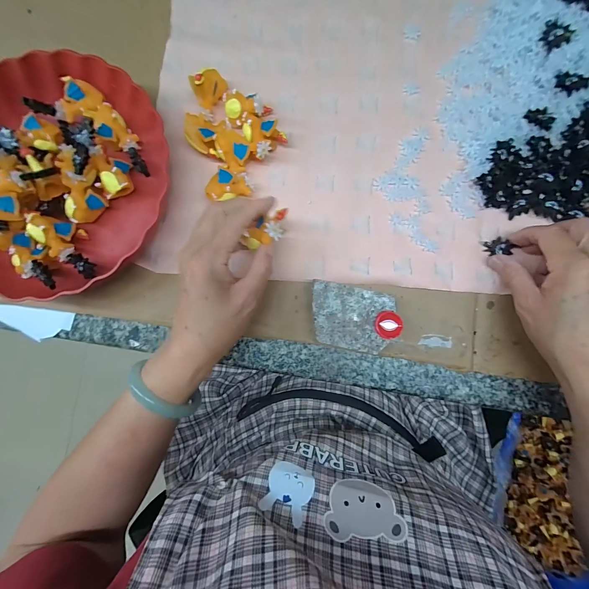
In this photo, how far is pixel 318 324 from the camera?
0.284 meters

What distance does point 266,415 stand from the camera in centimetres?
33.9

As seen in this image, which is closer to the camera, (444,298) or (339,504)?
(339,504)

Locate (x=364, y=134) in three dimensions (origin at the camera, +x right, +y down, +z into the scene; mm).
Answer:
(75, -173, 316)

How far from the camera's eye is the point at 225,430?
0.351 metres

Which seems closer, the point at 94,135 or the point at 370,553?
the point at 370,553

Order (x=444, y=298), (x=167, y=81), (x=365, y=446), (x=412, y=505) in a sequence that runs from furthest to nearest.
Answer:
(x=167, y=81), (x=444, y=298), (x=365, y=446), (x=412, y=505)

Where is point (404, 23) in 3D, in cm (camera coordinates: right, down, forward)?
(12.1, -29.9, 32.2)

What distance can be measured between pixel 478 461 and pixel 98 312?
18.49 inches

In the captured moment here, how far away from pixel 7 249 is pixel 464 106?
1.617 feet

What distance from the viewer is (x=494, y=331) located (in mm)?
295

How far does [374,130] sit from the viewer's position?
0.316 metres

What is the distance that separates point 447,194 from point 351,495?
0.289 meters

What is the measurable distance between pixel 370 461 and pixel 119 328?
28.3cm

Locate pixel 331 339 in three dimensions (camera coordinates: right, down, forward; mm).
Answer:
(36, 43, 283)

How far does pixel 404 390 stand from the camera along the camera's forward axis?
0.298m

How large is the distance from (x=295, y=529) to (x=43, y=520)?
0.686 feet

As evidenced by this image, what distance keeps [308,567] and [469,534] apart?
11.3 cm

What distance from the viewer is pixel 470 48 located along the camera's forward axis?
31.4cm

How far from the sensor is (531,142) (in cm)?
29.4

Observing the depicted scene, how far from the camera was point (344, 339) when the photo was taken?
28.2 cm

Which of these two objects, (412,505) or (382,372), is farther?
(382,372)

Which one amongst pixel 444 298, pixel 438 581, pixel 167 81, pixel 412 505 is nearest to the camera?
pixel 438 581
